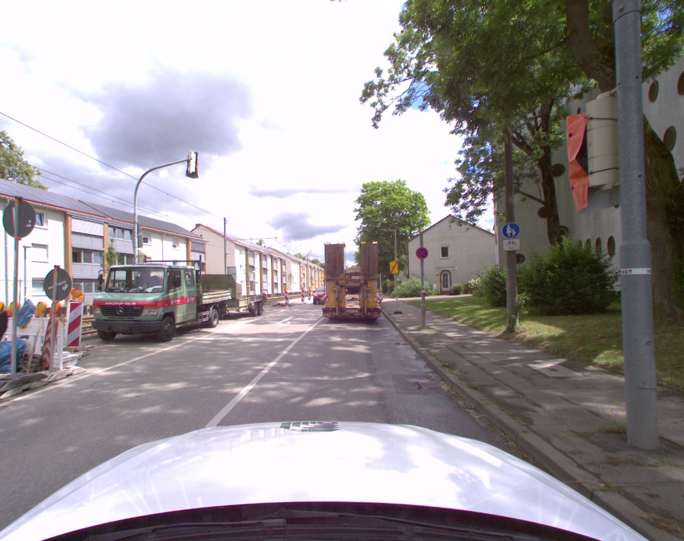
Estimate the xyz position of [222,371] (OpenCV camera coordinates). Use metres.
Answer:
(-2.29, 1.90, 6.42)

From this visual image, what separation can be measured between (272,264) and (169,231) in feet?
107

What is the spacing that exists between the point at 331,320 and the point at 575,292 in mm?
9378

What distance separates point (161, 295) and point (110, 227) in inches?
1099

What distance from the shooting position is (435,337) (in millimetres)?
10093

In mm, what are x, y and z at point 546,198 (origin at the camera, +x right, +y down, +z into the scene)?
(11046, -3821, 20923)

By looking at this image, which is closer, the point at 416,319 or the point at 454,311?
the point at 416,319

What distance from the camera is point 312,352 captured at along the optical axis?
27.3 feet

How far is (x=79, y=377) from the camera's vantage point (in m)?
5.71

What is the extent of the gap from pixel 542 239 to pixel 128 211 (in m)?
25.6

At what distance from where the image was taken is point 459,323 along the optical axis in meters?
13.4

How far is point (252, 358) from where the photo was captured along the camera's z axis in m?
7.64

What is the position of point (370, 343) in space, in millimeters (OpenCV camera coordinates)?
(736, 1997, 9801)

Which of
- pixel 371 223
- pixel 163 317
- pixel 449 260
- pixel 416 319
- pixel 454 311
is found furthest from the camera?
pixel 371 223

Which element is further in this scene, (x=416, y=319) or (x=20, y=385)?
(x=416, y=319)

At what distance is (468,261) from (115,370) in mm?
38335

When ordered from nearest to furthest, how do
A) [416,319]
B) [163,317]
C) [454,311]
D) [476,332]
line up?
[163,317], [476,332], [416,319], [454,311]

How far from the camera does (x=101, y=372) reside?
19.8 feet

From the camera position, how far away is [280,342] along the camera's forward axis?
991cm

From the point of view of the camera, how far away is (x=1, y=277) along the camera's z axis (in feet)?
73.3

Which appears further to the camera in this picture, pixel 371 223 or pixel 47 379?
pixel 371 223

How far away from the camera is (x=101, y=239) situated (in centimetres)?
3023

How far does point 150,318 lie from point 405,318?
10558 millimetres
